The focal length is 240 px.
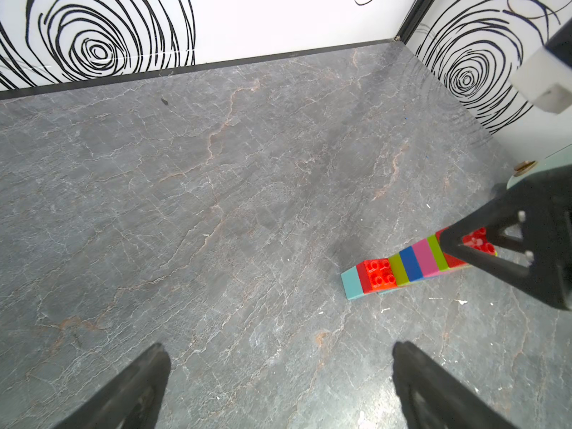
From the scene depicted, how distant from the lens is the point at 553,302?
0.129 m

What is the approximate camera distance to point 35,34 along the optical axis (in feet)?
0.987

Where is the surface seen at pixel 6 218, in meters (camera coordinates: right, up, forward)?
(-0.291, -0.004, 0.242)

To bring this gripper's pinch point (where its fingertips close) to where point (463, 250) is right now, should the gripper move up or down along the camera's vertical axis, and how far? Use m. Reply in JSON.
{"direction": "up", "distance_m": 0.026}

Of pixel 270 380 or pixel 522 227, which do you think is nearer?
pixel 522 227

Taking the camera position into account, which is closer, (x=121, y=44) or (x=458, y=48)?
(x=121, y=44)

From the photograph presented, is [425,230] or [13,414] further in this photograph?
[425,230]

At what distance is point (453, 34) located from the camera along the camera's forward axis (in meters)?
0.636

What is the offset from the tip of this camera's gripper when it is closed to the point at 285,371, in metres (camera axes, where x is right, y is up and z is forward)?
(0.001, -0.106, 0.160)

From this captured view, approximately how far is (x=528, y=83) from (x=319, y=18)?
0.490 meters

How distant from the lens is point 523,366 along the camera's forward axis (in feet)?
1.116

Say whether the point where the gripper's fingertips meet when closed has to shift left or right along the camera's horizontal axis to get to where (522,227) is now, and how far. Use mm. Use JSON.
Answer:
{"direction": "right", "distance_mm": 147}

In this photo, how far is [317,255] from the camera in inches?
12.75

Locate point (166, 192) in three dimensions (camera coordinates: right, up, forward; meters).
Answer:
(-0.152, 0.025, 0.302)

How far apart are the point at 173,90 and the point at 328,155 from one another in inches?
10.53

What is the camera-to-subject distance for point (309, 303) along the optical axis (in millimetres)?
293

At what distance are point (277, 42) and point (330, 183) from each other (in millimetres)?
329

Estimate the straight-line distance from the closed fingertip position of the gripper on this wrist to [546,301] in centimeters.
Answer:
14.8

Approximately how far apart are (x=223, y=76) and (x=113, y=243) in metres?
0.313

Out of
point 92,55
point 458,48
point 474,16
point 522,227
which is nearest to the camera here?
point 522,227

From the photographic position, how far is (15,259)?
0.753ft

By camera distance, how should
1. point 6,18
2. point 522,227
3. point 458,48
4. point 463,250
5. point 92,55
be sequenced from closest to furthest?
point 522,227, point 463,250, point 6,18, point 92,55, point 458,48

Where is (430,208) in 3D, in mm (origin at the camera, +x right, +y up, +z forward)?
(252, 10, 425)

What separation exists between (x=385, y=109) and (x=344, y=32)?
0.741 feet

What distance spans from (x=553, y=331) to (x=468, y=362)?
0.617ft

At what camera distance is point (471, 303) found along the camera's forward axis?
1.186 ft

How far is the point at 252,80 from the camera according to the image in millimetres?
438
